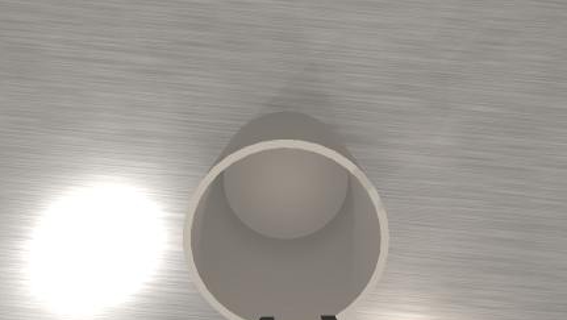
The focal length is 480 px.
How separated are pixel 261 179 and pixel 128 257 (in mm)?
95

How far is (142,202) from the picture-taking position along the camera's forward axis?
0.280 meters

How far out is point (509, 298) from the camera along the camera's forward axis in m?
0.292

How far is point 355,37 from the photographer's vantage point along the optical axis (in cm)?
26.1

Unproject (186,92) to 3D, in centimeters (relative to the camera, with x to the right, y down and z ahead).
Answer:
(-5.5, -3.8, 26.7)

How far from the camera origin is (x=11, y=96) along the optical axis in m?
0.268

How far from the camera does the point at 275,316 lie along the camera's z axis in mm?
195

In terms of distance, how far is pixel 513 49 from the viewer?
26.2cm

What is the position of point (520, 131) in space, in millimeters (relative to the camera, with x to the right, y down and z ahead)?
(135, -17, 271)

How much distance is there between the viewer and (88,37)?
0.262m

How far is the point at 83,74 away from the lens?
26.6 centimetres

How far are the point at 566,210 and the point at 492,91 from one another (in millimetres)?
84
